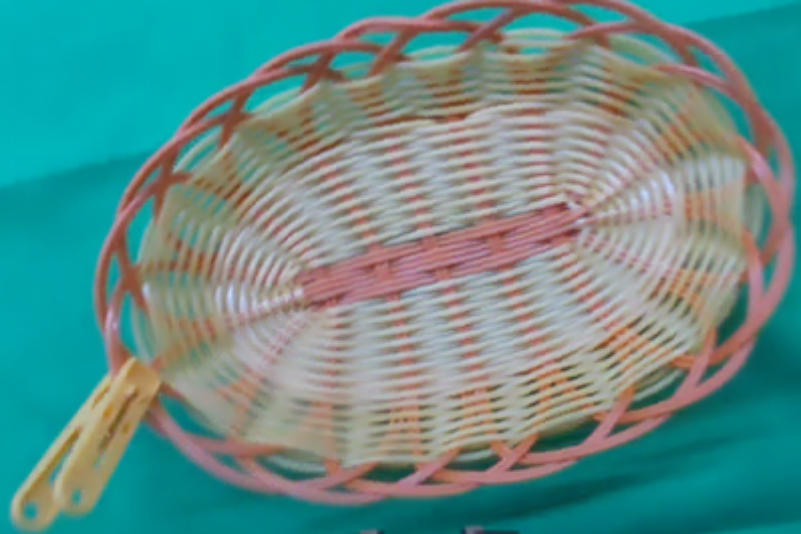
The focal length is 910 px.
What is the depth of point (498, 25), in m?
0.28
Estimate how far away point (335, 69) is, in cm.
29.3
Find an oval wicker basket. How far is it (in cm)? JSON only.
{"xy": [453, 244], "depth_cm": 31.3}
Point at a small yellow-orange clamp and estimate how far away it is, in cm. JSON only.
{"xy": [85, 448], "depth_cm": 26.1}
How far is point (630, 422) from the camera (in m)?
0.28
